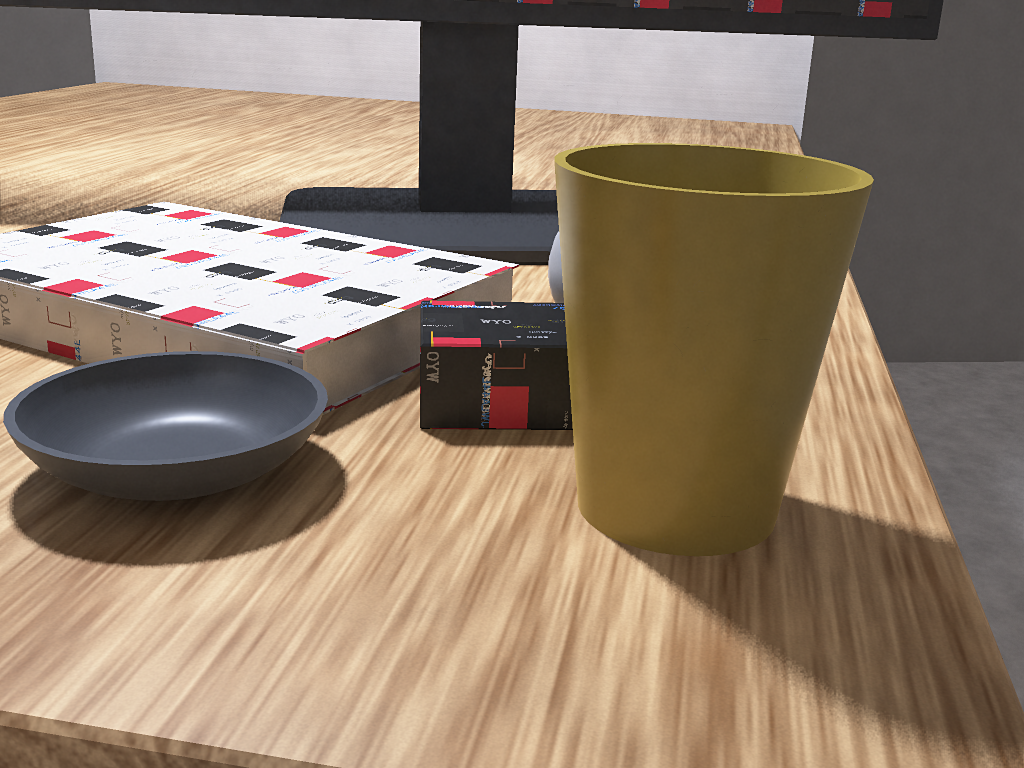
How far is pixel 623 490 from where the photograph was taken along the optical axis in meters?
0.295

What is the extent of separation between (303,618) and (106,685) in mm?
46

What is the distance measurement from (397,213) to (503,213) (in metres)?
0.064

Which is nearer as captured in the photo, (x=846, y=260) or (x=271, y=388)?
(x=846, y=260)

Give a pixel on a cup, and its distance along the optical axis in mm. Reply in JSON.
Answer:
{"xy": [697, 330], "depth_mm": 266}

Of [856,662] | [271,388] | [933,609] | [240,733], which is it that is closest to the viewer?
[240,733]

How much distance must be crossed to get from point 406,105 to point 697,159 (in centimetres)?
100.1

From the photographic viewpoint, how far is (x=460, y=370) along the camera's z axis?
36.5 centimetres

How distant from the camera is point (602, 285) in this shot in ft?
0.900

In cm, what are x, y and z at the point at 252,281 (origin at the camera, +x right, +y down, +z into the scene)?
(-10.4, -4.1, 44.0)

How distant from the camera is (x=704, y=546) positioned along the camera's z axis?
0.295m

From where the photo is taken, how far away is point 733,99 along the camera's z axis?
125.0cm

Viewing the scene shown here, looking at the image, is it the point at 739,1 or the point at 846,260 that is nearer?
the point at 846,260

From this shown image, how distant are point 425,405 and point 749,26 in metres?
0.386

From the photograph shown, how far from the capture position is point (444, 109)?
642 mm

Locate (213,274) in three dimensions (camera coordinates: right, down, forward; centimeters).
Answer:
(-12.2, -4.5, 44.8)

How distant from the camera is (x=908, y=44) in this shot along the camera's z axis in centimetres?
264.4

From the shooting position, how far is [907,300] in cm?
288.1
